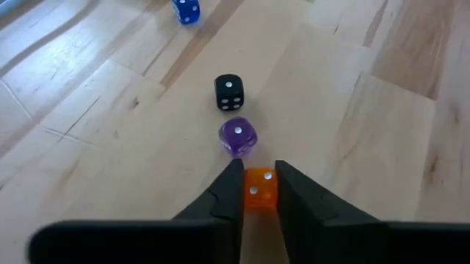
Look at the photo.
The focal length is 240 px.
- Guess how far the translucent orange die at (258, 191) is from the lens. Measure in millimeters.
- 92 mm
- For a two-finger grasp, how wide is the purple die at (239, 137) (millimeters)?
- 15 mm
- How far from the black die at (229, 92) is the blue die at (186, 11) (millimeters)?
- 64 mm
